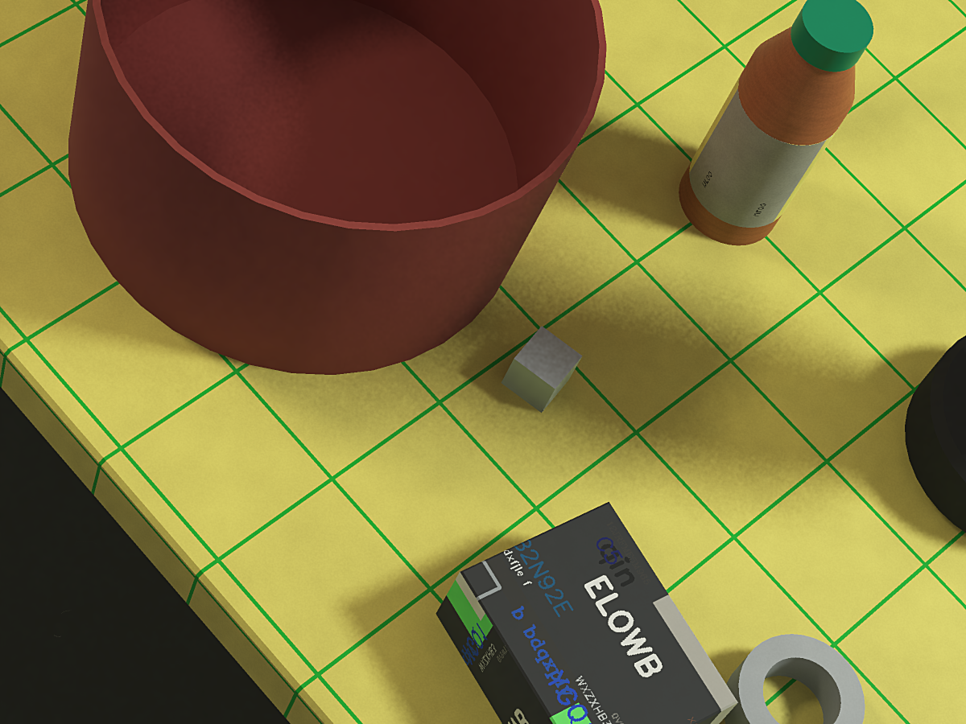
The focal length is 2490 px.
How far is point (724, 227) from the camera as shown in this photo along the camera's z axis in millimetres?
1071

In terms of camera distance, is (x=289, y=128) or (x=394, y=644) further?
(x=289, y=128)

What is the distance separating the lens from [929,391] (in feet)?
3.390

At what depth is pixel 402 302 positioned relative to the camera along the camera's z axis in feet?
3.139

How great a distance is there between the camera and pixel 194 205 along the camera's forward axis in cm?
91.5

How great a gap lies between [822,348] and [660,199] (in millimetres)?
96

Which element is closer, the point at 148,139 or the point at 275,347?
the point at 148,139

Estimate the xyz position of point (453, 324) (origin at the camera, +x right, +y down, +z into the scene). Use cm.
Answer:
(-1.2, -1.5, 100.8)

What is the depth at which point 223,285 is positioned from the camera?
949 mm

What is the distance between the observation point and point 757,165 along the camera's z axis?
1031 mm

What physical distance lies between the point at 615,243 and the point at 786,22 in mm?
160

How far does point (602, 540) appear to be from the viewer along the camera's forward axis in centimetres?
94.7

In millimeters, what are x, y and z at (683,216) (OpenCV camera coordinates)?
(87, -63, 1083)

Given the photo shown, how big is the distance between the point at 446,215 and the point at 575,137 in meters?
0.118

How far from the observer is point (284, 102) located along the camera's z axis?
41.55 inches

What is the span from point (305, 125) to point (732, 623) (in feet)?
0.905

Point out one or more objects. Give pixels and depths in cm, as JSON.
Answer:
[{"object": "bottle", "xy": [776, 123], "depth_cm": 100.7}]

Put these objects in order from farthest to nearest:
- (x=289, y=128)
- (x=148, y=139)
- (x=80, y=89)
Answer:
(x=289, y=128) → (x=80, y=89) → (x=148, y=139)
